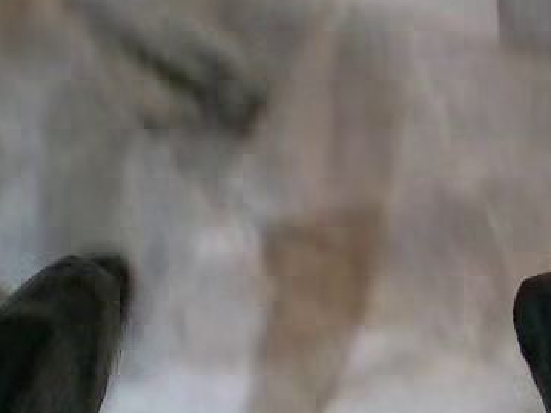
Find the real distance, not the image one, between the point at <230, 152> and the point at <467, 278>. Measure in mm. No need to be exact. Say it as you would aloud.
Two hundred seventy-two millimetres

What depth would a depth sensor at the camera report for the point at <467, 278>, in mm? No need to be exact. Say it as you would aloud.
Six hundred thirty-two millimetres

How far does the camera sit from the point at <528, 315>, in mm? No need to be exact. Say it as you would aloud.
Ninety-nine millimetres

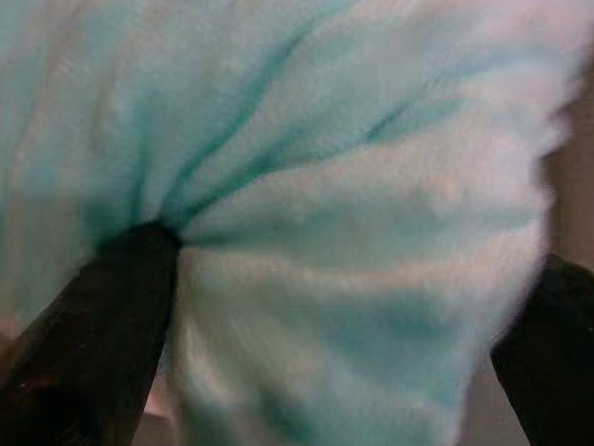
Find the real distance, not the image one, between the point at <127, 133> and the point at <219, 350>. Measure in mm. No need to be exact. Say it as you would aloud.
Forty-four millimetres

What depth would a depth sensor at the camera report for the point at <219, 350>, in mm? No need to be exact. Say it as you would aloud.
Seventy-nine millimetres

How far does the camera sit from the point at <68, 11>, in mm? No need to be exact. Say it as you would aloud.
Eighty-five millimetres

